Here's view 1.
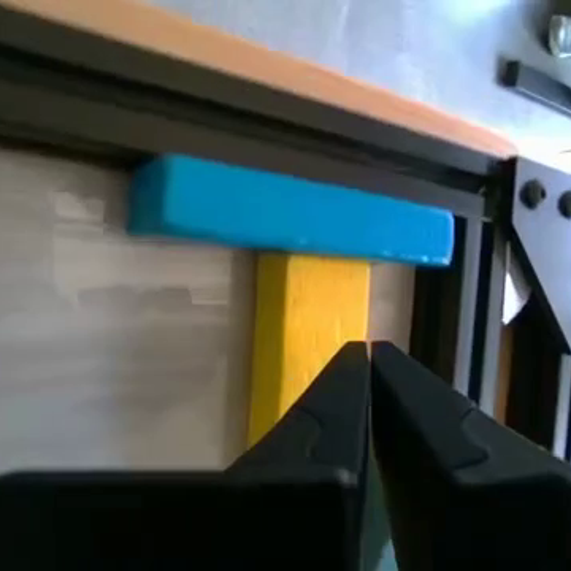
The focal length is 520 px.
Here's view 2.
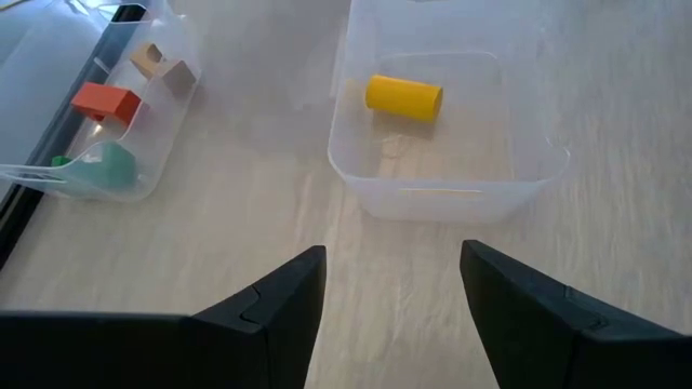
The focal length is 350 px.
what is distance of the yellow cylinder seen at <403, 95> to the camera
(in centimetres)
29.1 centimetres
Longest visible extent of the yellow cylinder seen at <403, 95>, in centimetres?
6.3 centimetres
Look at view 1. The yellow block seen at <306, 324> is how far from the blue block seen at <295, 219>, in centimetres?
2.7 centimetres
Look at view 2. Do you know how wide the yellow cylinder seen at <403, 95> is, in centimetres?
2.9 centimetres
